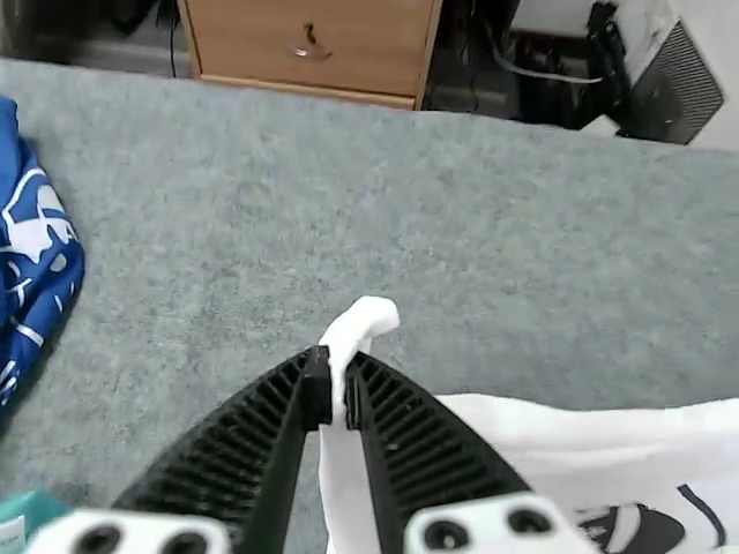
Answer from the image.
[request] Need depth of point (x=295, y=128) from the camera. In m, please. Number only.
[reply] 0.412
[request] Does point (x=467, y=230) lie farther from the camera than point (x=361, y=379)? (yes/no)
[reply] Yes.
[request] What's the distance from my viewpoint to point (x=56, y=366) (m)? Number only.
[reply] 0.303
